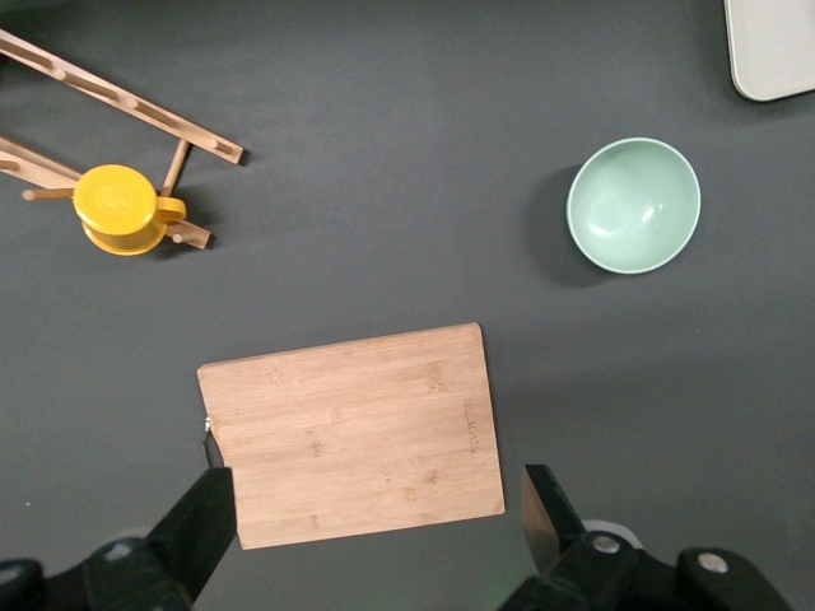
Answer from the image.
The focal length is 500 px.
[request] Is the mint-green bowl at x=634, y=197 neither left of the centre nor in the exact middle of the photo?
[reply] yes
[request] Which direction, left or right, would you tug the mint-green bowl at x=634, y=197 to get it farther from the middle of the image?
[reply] right
